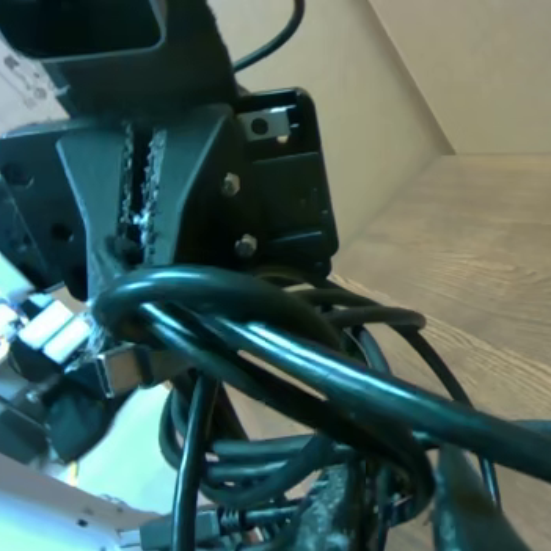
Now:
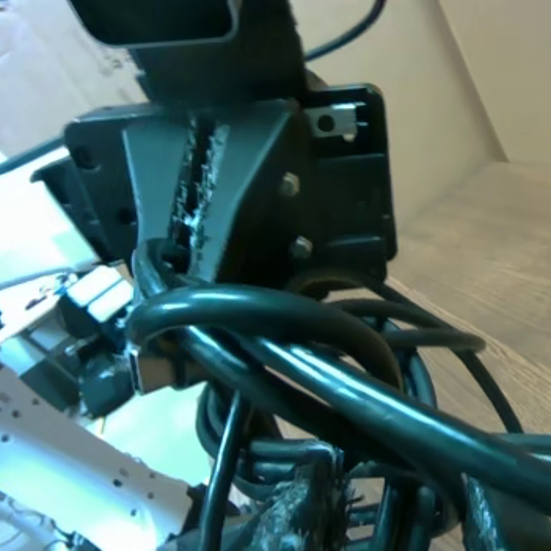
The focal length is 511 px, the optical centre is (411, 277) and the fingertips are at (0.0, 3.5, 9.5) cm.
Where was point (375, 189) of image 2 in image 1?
[313, 186]
